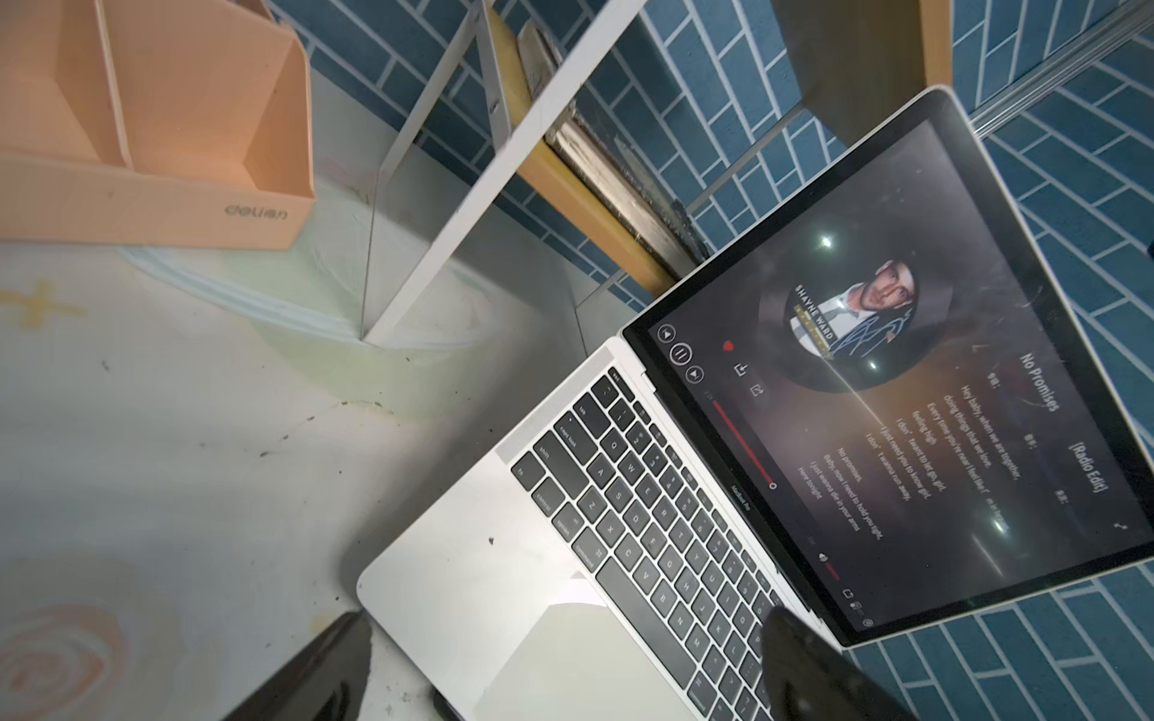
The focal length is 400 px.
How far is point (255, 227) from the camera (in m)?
0.231
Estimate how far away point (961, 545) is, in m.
0.273
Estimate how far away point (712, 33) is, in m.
0.479
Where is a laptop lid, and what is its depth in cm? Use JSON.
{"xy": [875, 371], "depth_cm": 25.5}
